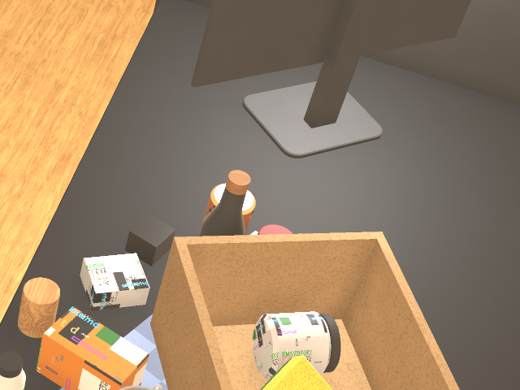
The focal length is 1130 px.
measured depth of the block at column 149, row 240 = 162 centimeters
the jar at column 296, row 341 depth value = 148 centimeters
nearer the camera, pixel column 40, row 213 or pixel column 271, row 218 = Pixel column 271, row 218
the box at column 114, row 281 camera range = 155 centimeters
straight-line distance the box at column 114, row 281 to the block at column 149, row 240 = 10 centimeters
